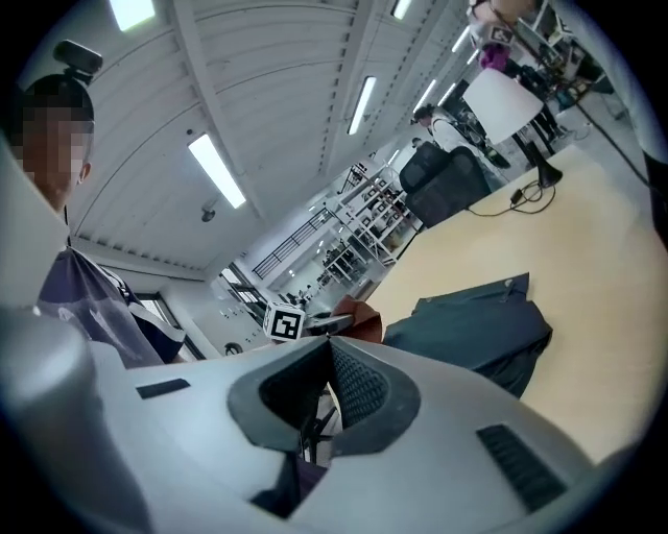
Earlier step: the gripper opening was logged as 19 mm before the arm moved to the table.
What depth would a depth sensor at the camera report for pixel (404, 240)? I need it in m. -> 3.54
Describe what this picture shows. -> A wide-angle view past a grey gripper shows a table with a dark folded garment and a white-shaded lamp, with people, an office chair and shelving in a large room behind.
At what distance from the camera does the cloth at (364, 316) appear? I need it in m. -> 0.37
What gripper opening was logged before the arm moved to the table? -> 19 mm
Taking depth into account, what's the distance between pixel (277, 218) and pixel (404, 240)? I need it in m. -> 3.06
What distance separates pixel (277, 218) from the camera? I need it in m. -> 3.52
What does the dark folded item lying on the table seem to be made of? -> Fabric
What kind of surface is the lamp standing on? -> A light wooden-looking tabletop
